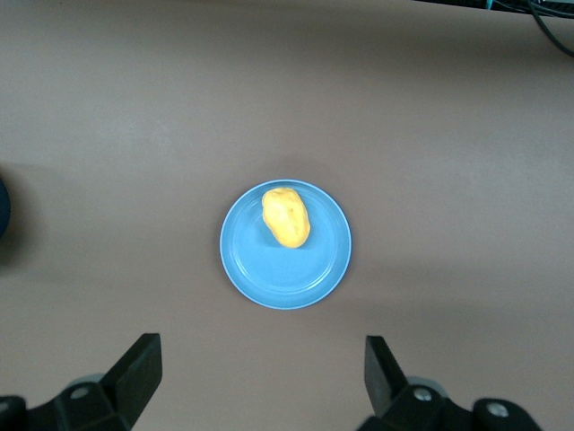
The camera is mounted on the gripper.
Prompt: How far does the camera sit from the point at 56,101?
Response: Roughly 54.0 cm from the viewpoint.

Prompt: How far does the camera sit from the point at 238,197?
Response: Roughly 54.8 cm from the viewpoint.

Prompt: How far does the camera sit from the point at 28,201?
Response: Roughly 55.0 cm from the viewpoint.

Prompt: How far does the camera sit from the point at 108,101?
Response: Roughly 54.0 cm from the viewpoint.

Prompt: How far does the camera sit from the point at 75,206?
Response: Roughly 55.0 cm from the viewpoint.

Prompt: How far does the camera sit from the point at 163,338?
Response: Roughly 56.2 cm from the viewpoint.

